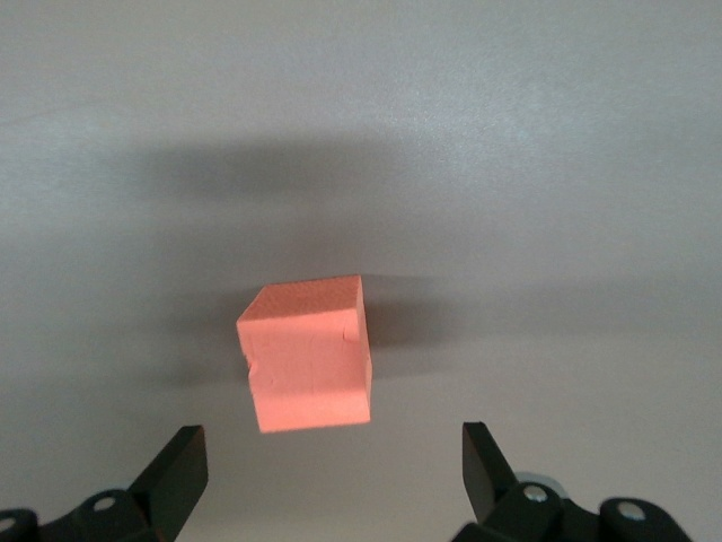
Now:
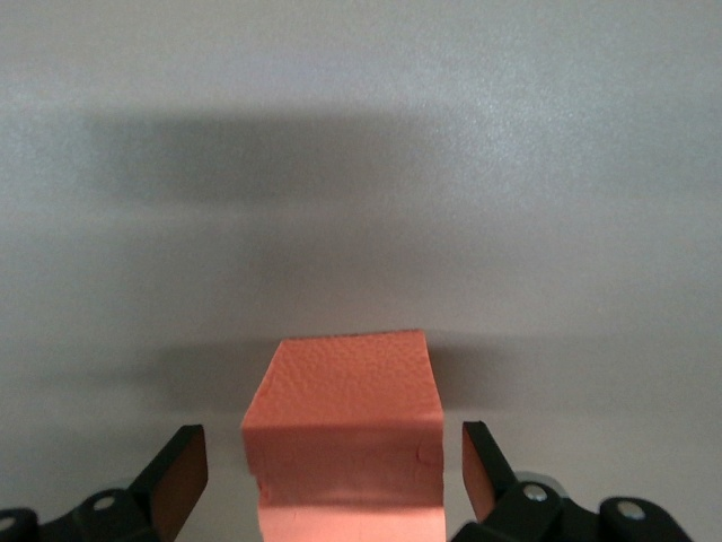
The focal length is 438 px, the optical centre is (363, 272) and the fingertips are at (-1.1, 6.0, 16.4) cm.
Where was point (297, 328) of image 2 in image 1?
[275, 278]
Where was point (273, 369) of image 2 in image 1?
[258, 298]
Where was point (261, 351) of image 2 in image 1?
[250, 294]
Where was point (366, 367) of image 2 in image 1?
[317, 294]
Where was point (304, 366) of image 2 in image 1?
[277, 296]
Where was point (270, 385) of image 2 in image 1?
[255, 305]
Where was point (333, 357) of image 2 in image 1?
[297, 291]
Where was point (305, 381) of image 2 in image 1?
[277, 302]
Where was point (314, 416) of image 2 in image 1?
[283, 316]
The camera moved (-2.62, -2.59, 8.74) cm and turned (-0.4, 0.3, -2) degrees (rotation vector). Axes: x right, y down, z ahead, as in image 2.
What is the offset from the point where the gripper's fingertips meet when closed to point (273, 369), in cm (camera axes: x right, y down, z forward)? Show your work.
Same point in image 1: (258, 298)
Lens distortion: small
With the camera's turn undone = (258, 298) rotated by (0.4, -0.3, 2) degrees = (255, 291)
Parallax in y = 291 - 369 = -78 px
Pixels from centre = 291 - 272 = 19 px
Depth = (focal length × move down - pixels from centre × move ahead) / parallax = (438 × (-2.59) - 19 × 8.74) / (-78) = (-1134.42 - 166.06) / (-78) = -1300.48 / (-78) = 16.7 cm
Right of the camera = (x - centre x) × depth / focal length = (273 - 363) × 16.7 / 438 = -3.4 cm
Down from the camera = (y - centre y) × depth / focal length = (369 - 272) × 16.7 / 438 = 3.7 cm
From the fingertips = (right, down, depth) - fingertips = (-3.4, 3.7, 16.7) - (-1.1, 6.0, 16.4) = (-2.3, -2.3, 0.3) cm
Between the fingers? no
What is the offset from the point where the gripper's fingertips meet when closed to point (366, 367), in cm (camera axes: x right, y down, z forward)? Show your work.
Same point in image 1: (317, 294)
Lens distortion: small
With the camera's turn undone = (317, 294) rotated by (0.4, -0.3, 2) degrees = (314, 289)
Parallax in y = 289 - 367 = -78 px
Pixels from centre = 289 - 272 = 17 px
Depth = (focal length × move down - pixels from centre × move ahead) / parallax = (438 × (-2.59) - 17 × 8.74) / (-78) = (-1134.42 - 148.58) / (-78) = -1283 / (-78) = 16.4 cm
Right of the camera = (x - centre x) × depth / focal length = (366 - 363) × 16.4 / 438 = 0.1 cm
Down from the camera = (y - centre y) × depth / focal length = (367 - 272) × 16.4 / 438 = 3.6 cm
From the fingertips = (right, down, depth) - fingertips = (0.1, 3.6, 16.4) - (-1.1, 6.0, 16.4) = (1.2, -2.4, 0.0) cm
Between the fingers? no
